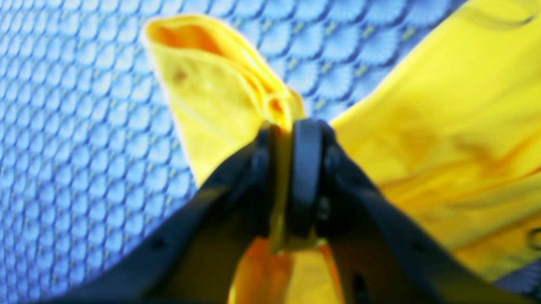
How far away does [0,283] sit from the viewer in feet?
1.387

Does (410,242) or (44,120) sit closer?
(410,242)

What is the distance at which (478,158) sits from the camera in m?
0.170

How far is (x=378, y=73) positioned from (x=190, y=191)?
0.190 metres

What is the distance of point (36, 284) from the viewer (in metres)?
0.381

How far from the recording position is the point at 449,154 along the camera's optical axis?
0.582 feet

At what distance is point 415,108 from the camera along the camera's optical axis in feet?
0.596

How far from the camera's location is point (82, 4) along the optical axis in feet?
1.019

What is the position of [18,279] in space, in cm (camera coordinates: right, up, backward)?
(-34.3, -17.5, -40.0)

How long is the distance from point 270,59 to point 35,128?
315 mm

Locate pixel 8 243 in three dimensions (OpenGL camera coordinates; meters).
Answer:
(-0.359, -0.126, -0.405)

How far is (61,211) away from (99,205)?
0.069 metres

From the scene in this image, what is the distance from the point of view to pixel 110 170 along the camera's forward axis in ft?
1.023

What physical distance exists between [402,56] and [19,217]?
1.599 ft

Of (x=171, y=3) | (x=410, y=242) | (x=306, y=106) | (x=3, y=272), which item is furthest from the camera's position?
(x=3, y=272)

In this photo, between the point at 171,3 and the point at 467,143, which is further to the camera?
the point at 171,3

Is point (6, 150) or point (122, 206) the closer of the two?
point (122, 206)

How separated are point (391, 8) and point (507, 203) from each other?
0.144 m

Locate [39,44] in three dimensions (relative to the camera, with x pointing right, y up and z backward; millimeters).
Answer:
(-266, 124, -344)

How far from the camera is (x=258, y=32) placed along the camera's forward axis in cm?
23.1

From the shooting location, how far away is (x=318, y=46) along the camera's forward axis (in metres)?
0.209

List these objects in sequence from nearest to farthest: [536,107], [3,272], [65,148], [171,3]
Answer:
[536,107] → [171,3] → [65,148] → [3,272]

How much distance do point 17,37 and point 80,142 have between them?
16.7cm
